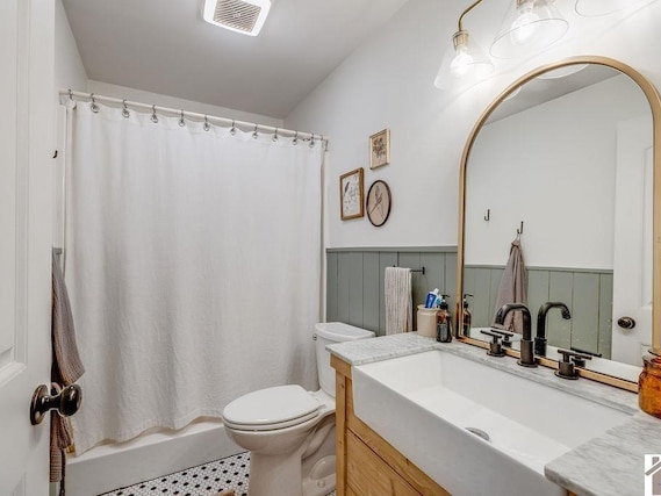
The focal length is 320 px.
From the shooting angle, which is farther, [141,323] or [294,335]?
[294,335]

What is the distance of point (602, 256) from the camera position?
894 mm

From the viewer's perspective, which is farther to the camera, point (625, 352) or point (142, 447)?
point (142, 447)

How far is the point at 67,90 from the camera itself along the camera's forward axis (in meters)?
1.57

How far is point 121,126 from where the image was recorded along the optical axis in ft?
5.47

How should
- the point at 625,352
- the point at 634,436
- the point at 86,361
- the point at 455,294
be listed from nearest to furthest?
the point at 634,436 → the point at 625,352 → the point at 455,294 → the point at 86,361

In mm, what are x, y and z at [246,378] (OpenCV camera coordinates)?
(-517, 801, 1951)

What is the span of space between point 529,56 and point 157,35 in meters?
1.85

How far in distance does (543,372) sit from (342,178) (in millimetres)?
1489

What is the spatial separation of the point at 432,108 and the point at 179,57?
1.60 meters

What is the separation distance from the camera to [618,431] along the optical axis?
63 cm

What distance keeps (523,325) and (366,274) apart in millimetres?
928

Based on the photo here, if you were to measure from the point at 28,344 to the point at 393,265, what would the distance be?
1390 mm

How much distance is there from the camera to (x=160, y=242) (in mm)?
1752

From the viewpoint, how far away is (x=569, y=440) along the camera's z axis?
31.7 inches

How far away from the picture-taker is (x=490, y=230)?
119 centimetres

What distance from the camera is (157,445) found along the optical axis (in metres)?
1.66

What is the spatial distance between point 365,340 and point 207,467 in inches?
49.5

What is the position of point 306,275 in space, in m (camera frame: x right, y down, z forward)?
(-0.17, 0.19, 2.15)

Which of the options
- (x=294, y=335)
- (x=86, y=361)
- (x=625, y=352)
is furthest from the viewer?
(x=294, y=335)

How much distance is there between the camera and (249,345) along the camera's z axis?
6.43 ft

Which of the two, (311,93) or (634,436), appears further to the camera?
(311,93)

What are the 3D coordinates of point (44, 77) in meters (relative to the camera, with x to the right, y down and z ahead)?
(-0.54, -0.32, 0.59)
